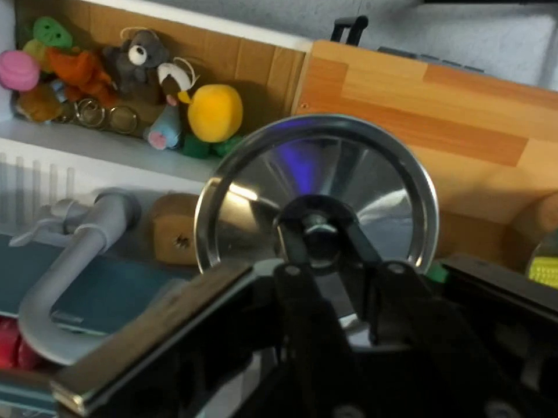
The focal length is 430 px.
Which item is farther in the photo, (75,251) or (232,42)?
(232,42)

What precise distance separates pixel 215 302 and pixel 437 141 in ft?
1.251

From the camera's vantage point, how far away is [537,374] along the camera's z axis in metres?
0.109

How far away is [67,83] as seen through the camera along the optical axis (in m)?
0.501

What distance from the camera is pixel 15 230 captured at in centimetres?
48.7

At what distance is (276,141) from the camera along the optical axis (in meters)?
0.178

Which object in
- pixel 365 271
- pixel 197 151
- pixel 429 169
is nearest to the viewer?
pixel 365 271

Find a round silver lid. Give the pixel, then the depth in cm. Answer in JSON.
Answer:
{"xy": [256, 175], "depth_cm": 18.0}

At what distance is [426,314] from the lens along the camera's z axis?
10.4 cm

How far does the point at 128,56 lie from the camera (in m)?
0.474

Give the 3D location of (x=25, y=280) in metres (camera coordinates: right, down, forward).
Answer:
(-0.221, 0.062, 0.359)

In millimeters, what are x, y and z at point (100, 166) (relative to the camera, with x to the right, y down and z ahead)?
(-194, -47, 454)

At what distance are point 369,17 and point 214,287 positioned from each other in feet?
3.216

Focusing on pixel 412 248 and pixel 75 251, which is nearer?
pixel 412 248

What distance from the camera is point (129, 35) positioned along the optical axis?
18.83 inches

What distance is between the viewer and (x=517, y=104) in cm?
42.1

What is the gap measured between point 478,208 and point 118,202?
14.88 inches

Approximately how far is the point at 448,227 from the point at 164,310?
425 mm
